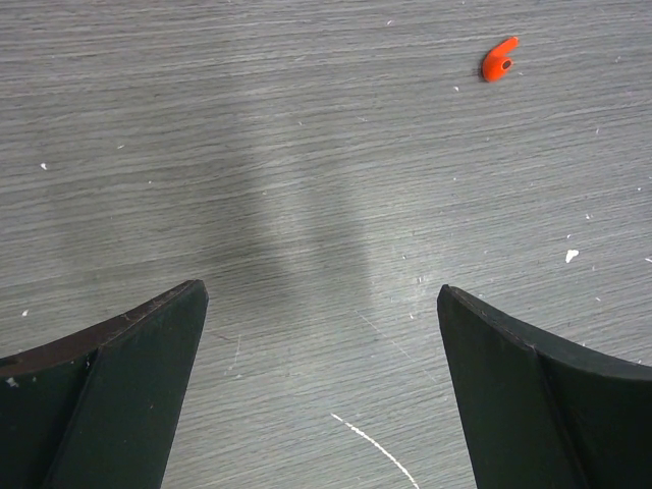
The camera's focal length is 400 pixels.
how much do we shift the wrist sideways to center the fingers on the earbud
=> 9.9 centimeters right
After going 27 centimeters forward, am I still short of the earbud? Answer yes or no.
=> no
